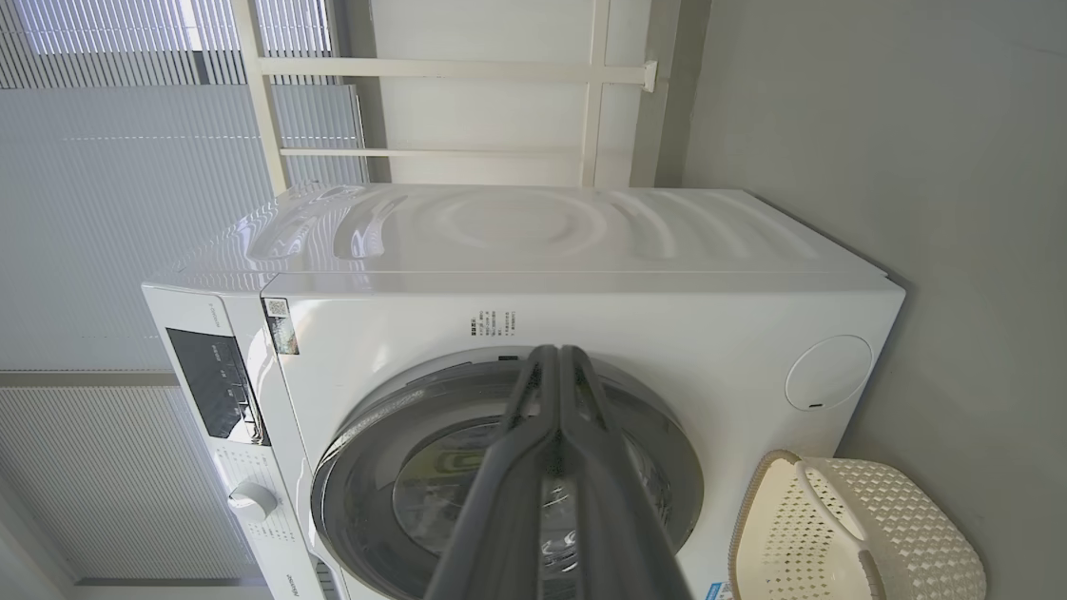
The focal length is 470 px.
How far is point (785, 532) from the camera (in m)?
0.610
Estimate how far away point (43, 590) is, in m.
1.747
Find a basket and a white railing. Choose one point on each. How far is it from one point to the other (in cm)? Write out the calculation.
Basket: at (805, 584), depth ≈ 60.7 cm
White railing: at (589, 72), depth ≈ 107.6 cm
Offset in the image plane ≈ 92.0 cm
Depth offset = 107.6 − 60.7 = 46.9 cm
Distance = √(offset in the image plane² + depth offset²) = √(92.0² + 46.9²) = 103.3 cm
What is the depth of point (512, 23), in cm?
108.2
